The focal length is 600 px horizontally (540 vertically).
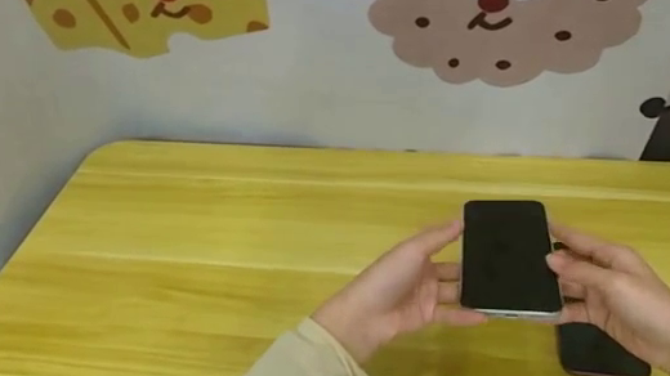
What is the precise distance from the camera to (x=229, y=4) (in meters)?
0.632

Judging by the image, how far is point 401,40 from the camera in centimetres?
61.9

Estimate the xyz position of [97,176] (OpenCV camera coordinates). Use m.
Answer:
(-0.286, -0.016, 0.742)

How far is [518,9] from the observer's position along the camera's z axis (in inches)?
22.51

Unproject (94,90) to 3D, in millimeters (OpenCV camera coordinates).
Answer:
(-306, -137, 763)

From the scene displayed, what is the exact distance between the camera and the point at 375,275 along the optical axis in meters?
0.431

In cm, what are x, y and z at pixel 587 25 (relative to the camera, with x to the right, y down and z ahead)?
(25.3, -17.8, 57.7)

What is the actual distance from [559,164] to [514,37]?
21.2 centimetres

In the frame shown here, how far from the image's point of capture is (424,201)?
68.9 cm

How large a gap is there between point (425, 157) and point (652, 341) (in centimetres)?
38.8

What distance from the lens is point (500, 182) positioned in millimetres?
709

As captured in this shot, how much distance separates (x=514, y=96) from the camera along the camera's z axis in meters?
0.672

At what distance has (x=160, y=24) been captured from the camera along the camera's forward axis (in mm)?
668

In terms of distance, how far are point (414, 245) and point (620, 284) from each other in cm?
14.0

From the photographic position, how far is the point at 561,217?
66.5 centimetres
